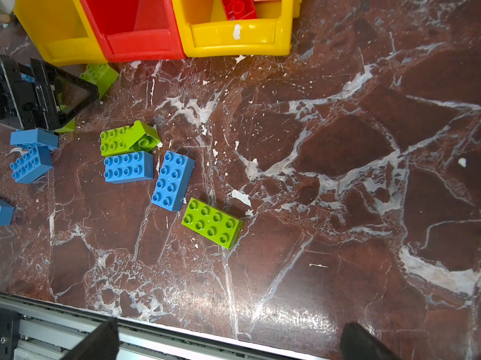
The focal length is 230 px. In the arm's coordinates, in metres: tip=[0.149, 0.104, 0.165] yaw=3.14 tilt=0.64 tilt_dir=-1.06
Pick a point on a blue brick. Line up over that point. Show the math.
Blue brick: at (177, 166)
Going straight down, the gripper lands at: (275, 264)
Error right in the image ~ -0.110 m
Error up in the image ~ 0.105 m
Image right, in the arm's axes = (cos(yaw), sin(yaw)) = (cos(3.14), sin(3.14)) = (-1.000, 0.002)
Image up, in the arm's axes = (-sin(yaw), cos(yaw)) = (-0.002, -1.000)
Move = error right * image right + error up * image up = -0.110 * (-1.000, 0.002) + 0.105 * (-0.002, -1.000) = (0.110, -0.105) m
Goal = tip + move = (0.149, 0.104) + (0.110, -0.105) = (0.259, -0.001) m
Length of the move = sqrt(0.110**2 + (-0.105)**2) = 0.152 m
Lined up before the move (within 0.02 m)? 0.152 >= 0.02, so no
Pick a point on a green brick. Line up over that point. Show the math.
Green brick: at (209, 221)
Going straight down, the gripper lands at: (275, 264)
Error right in the image ~ -0.069 m
Error up in the image ~ 0.044 m
Image right, in the arm's axes = (cos(yaw), sin(yaw)) = (cos(3.14), sin(3.14)) = (-1.000, 0.002)
Image up, in the arm's axes = (-sin(yaw), cos(yaw)) = (-0.002, -1.000)
Move = error right * image right + error up * image up = -0.069 * (-1.000, 0.002) + 0.044 * (-0.002, -1.000) = (0.069, -0.044) m
Goal = tip + move = (0.149, 0.104) + (0.069, -0.044) = (0.218, 0.060) m
Length of the move = sqrt(0.069**2 + (-0.044)**2) = 0.082 m
Lined up before the move (within 0.02 m)? 0.082 >= 0.02, so no
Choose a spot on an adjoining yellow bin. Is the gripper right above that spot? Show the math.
Adjoining yellow bin: at (211, 35)
Going straight down, the gripper lands at: (275, 264)
Error right in the image ~ -0.056 m
Error up in the image ~ 0.230 m
Image right, in the arm's axes = (cos(yaw), sin(yaw)) = (cos(3.14), sin(3.14)) = (-1.000, 0.002)
Image up, in the arm's axes = (-sin(yaw), cos(yaw)) = (-0.002, -1.000)
Move = error right * image right + error up * image up = -0.056 * (-1.000, 0.002) + 0.230 * (-0.002, -1.000) = (0.056, -0.230) m
Goal = tip + move = (0.149, 0.104) + (0.056, -0.230) = (0.205, -0.126) m
Length of the move = sqrt(0.056**2 + (-0.230)**2) = 0.237 m
Lined up (within 0.02 m)? 0.237 >= 0.02, so no
